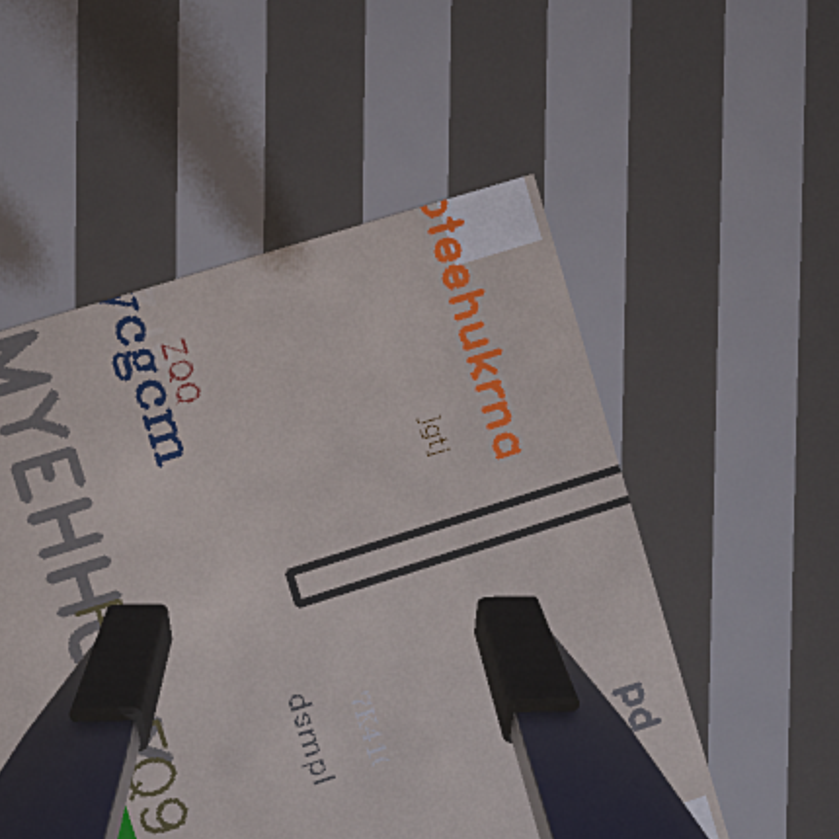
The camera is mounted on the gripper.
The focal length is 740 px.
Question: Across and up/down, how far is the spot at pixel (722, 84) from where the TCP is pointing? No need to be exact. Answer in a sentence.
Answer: The in-plane displacement between the gripper axis and the spot at pixel (722, 84) amounts to 85mm right and 59mm up.

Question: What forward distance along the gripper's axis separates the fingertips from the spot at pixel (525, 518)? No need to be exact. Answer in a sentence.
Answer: The approach-axis offset between the TCP and the spot at pixel (525, 518) is 52mm.

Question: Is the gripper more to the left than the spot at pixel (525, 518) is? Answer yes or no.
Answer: Yes

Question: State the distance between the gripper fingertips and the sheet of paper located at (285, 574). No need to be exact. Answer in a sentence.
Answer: The sheet of paper located at (285, 574) is located 54mm from the end effector's fingertips.

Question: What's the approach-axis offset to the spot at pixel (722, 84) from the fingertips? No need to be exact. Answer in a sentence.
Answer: The approach depth from the fingertips to the spot at pixel (722, 84) is about 94mm.

